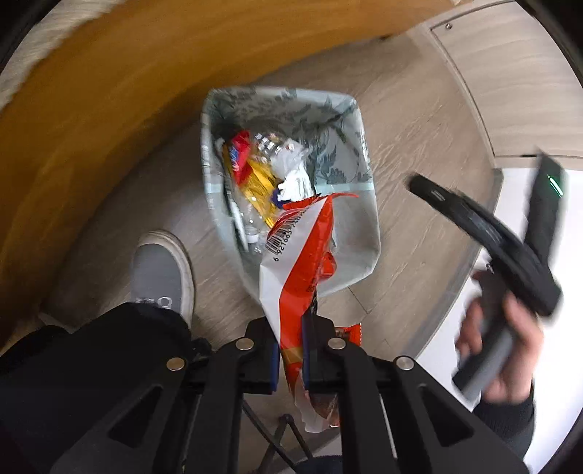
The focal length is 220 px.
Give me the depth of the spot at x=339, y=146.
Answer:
31.2 centimeters or so.
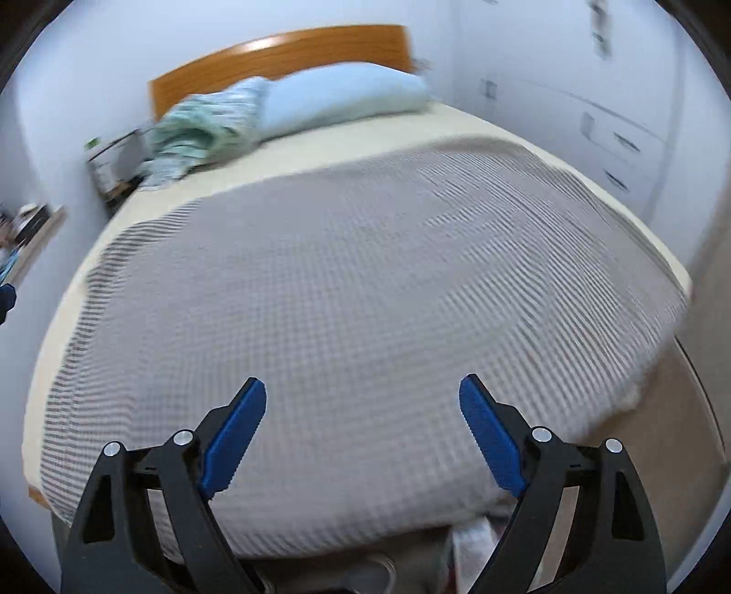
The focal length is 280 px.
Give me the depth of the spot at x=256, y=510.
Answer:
21.2 centimeters or so.
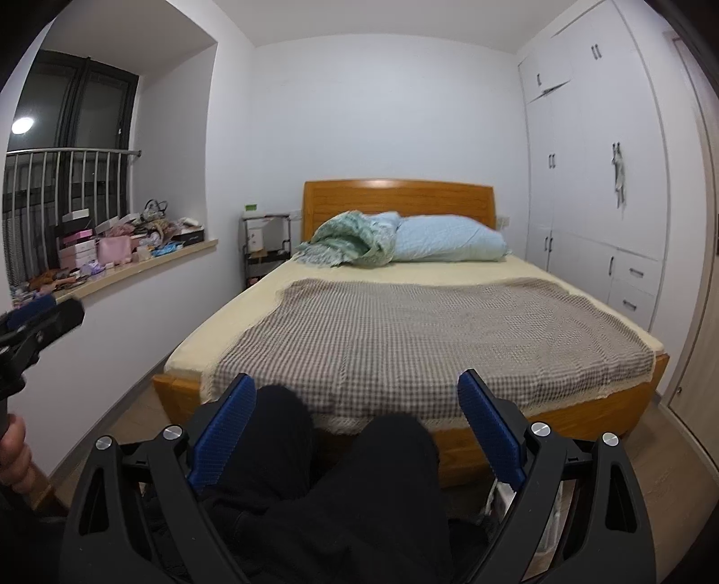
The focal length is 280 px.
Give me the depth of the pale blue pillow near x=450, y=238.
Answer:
170.5 centimeters or so.
